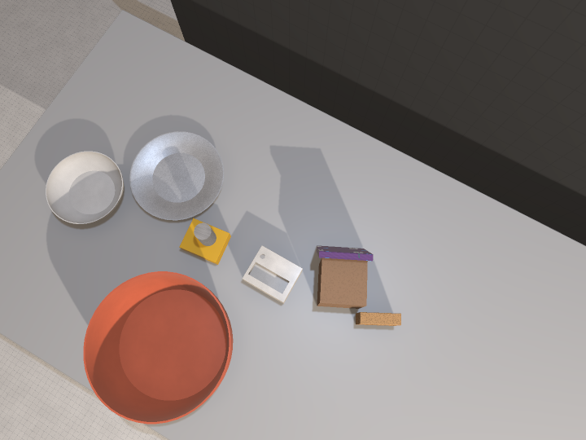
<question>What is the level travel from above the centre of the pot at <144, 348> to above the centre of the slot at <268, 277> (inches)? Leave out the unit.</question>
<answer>8.3</answer>
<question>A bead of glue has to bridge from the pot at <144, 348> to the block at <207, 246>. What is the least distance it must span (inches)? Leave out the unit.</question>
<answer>2.0</answer>
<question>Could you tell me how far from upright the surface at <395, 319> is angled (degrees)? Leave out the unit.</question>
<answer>90</answer>
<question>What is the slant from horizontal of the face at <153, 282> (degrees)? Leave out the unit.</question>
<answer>80</answer>
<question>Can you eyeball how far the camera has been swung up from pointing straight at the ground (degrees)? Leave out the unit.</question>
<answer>14</answer>
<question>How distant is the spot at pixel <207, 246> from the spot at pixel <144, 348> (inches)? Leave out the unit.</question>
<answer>8.6</answer>
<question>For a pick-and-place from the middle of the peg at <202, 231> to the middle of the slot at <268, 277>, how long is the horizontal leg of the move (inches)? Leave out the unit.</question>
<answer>5.4</answer>
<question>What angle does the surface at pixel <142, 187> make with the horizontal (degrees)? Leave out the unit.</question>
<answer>23</answer>
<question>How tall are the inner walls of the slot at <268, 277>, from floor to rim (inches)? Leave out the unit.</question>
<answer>0.6</answer>
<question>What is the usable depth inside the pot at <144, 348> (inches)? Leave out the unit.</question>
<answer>4.1</answer>
